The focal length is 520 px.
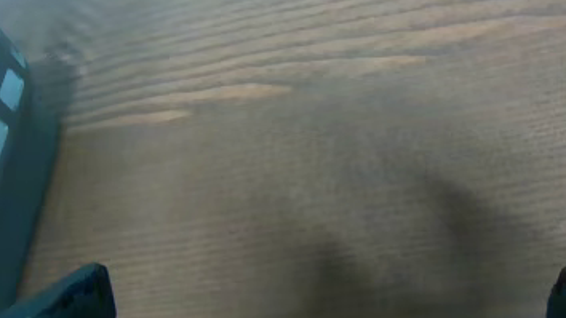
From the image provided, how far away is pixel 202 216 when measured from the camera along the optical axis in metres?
0.259

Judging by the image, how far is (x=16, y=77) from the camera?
0.909ft

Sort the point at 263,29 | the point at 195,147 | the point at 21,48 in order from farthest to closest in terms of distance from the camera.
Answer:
1. the point at 21,48
2. the point at 263,29
3. the point at 195,147

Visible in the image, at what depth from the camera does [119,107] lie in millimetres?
317

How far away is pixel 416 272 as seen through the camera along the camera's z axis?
0.212 metres

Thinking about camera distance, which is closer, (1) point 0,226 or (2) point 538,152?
(2) point 538,152

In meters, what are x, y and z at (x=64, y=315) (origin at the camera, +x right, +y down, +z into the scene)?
(-0.035, 0.025, 0.089)

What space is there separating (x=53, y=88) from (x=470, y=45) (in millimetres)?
261

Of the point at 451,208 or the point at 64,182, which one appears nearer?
the point at 451,208

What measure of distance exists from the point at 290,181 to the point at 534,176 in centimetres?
11.0

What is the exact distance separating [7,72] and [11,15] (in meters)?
0.169

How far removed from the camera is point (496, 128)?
23.2 cm

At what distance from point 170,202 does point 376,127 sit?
0.360 ft

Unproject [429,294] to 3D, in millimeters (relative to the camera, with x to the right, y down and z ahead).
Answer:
(58, 53, 206)

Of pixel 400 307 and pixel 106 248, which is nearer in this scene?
pixel 400 307

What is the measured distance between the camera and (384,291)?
0.695ft

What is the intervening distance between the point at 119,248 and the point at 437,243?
15.2cm

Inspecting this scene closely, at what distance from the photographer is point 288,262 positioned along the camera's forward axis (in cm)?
23.2

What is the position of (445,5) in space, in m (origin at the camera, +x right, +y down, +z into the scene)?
(0.091, -0.086, 0.280)

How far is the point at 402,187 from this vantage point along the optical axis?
9.16 inches

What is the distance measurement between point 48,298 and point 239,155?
186mm

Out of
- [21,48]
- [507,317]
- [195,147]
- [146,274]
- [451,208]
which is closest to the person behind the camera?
[507,317]

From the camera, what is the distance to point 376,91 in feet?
0.865
